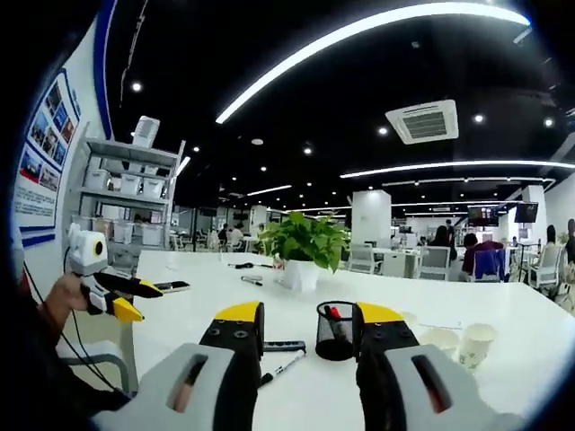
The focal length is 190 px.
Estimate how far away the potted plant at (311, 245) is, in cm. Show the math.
True span ≈ 28.0 cm
Edge pixels: (284, 260), (344, 229)
Span in pixels = √((344 − 284)² + (260 − 229)²) = 68 px
Depth = focal length × true span / span in pixels = 190 × 28.0 / 68 = 78.2 cm
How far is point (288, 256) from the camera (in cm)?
75.0
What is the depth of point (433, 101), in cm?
151.7
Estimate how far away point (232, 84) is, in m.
1.87
